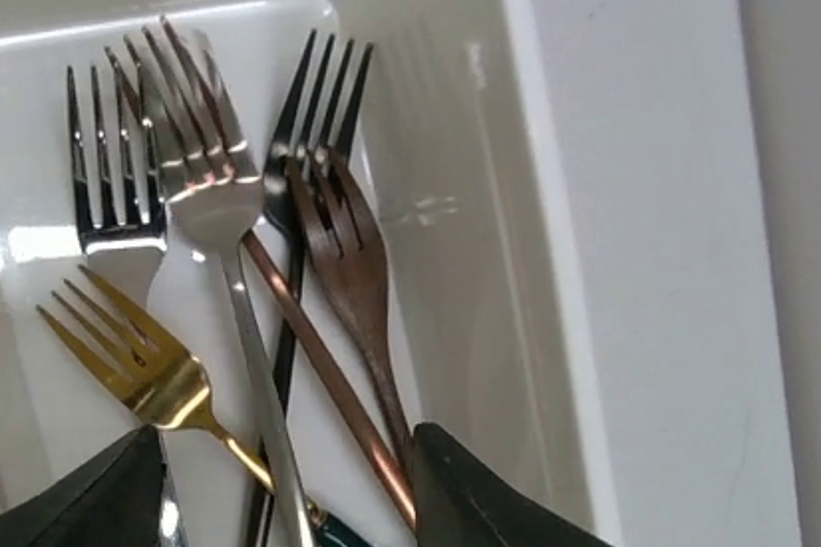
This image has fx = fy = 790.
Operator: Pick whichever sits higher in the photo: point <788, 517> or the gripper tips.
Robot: the gripper tips
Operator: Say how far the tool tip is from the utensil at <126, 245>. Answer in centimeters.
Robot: 10.8
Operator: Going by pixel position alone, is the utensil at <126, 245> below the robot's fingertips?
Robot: no
